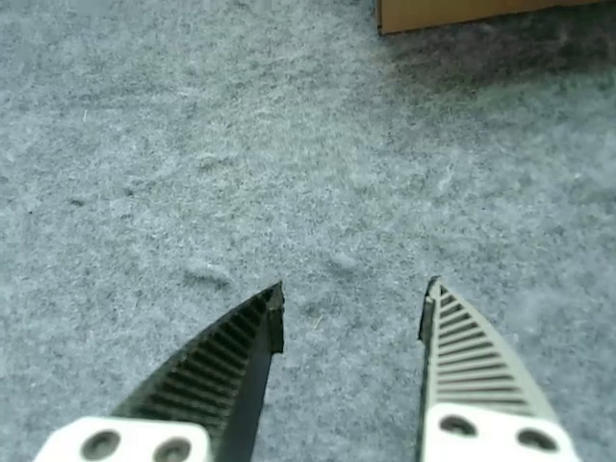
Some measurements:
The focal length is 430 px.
**Depth of the surface at column 132, row 60 from the viewer in centimetres? Leave out the unit.**
19.7

**distance camera the surface at column 481, row 167
I need it in centimetres. Leave out the unit.**
15.4

**please estimate depth for the surface at column 130, row 37
I need it in centimetres. Leave out the unit.**
20.0

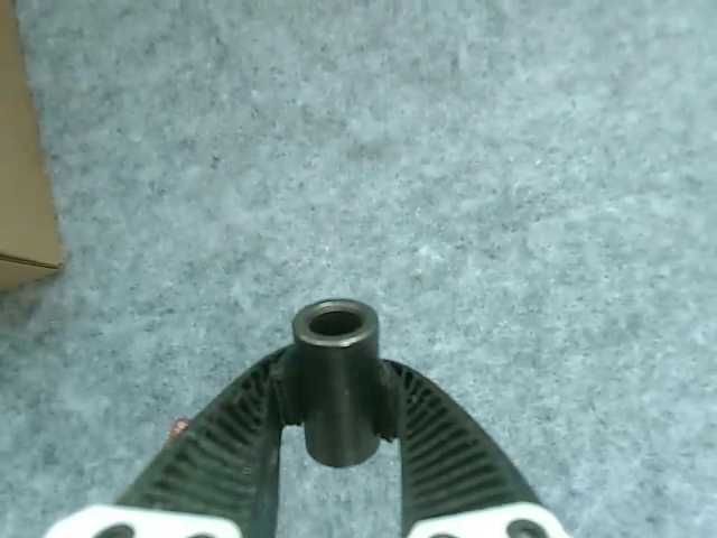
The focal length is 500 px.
**Depth of the surface at column 543, row 267 from the viewer in centimetres? Leave out the unit.**
15.9

**distance camera the surface at column 642, row 352
I need it in centimetres. Leave out the unit.**
15.1

**please estimate depth for the surface at column 667, row 406
I need it in centimetres. Leave out the unit.**
14.8

